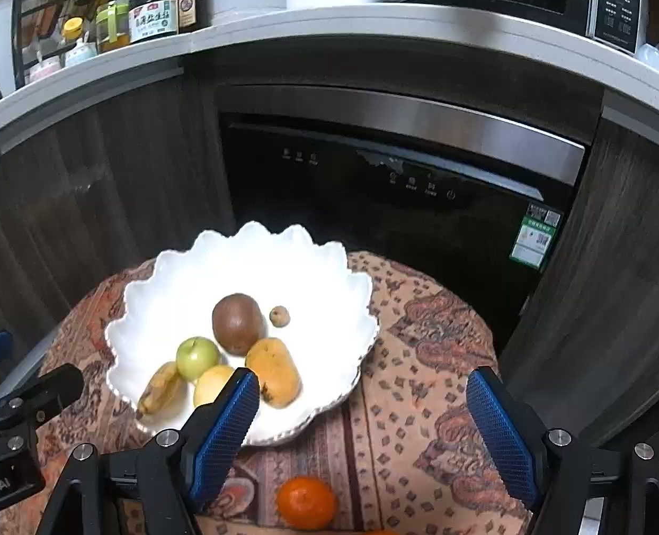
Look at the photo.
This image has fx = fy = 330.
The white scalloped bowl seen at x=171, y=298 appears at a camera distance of 36.6 cm.
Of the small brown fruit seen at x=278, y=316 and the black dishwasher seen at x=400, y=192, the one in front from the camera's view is the small brown fruit.
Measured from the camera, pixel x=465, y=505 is 20.5 cm away.
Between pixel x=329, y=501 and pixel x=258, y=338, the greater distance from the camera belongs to pixel x=258, y=338.
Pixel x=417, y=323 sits 36.8 cm from the camera.
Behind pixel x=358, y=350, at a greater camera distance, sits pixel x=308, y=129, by 18.4 cm.
